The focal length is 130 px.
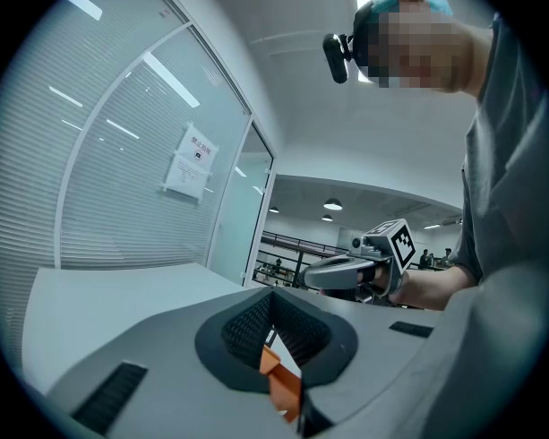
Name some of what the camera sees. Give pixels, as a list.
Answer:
- orange box [282, 383]

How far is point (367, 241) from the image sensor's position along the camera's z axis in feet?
0.701

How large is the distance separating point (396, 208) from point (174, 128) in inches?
281.49

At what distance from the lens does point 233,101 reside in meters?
1.009

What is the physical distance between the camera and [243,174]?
1.556m

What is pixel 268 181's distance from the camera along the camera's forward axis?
7.114 ft

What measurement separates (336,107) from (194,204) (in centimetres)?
285.8

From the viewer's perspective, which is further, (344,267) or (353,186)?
(353,186)

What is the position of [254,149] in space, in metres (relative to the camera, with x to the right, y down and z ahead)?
(-0.262, -0.939, 1.663)

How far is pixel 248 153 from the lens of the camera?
5.115 feet

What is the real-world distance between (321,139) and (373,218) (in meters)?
4.809

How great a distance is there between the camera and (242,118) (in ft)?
3.919

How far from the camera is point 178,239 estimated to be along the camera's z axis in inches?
33.66

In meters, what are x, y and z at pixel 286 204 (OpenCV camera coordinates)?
(0.499, -0.633, 5.722)

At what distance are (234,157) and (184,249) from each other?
95.8cm

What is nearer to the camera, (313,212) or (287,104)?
(287,104)

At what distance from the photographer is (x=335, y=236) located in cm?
538.5

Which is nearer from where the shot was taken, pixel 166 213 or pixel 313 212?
pixel 166 213
